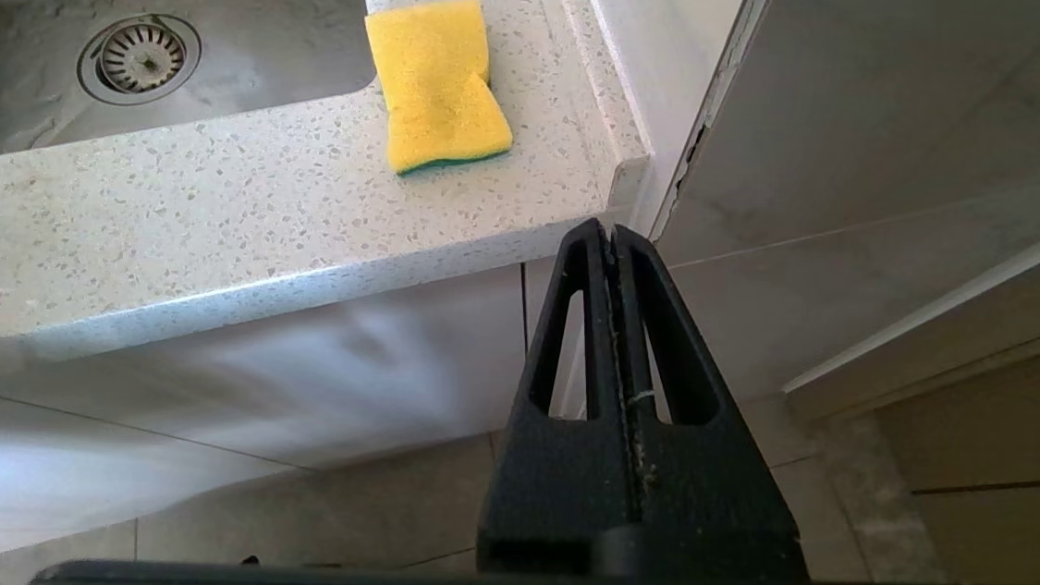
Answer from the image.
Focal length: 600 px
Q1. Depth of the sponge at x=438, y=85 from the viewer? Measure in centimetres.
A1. 30.5 centimetres

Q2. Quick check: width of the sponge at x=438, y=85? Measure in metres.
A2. 0.055 metres

